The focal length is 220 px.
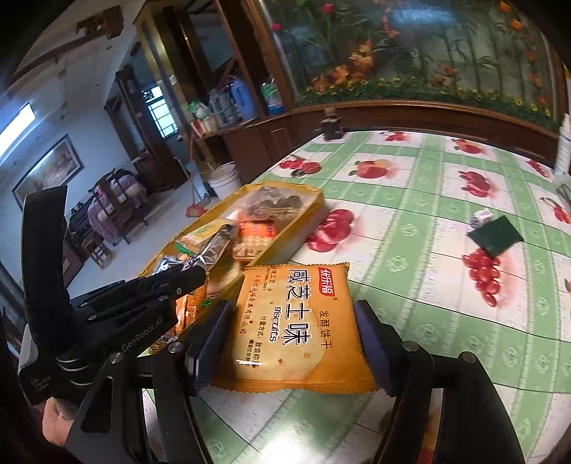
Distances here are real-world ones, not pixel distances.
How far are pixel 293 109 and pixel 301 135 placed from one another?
199 mm

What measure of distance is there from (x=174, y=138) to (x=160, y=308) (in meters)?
5.078

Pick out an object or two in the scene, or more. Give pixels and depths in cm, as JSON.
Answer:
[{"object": "flat orange biscuit packet", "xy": [293, 328], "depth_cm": 9.9}, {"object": "tray", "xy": [307, 210], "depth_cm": 27.5}]

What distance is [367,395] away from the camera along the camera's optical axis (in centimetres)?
14.0

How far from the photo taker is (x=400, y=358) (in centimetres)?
6.4

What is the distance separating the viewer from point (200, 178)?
2404mm

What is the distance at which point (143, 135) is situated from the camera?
2690 mm

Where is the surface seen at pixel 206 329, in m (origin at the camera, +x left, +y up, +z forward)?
(0.035, -0.035, 0.082)

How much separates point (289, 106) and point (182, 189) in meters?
2.613

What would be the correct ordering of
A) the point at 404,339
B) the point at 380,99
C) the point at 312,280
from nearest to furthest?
the point at 312,280 < the point at 404,339 < the point at 380,99

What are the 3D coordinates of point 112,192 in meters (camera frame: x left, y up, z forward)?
(2.386, 0.716, 2.146)

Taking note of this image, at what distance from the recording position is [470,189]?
26.8cm

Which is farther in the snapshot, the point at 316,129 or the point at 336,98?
the point at 316,129

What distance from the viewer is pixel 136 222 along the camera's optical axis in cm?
272.9

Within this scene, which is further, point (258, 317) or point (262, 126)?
point (262, 126)

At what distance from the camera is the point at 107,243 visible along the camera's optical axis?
8.920ft

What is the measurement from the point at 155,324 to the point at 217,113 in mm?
1784

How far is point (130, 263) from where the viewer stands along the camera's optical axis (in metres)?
2.042
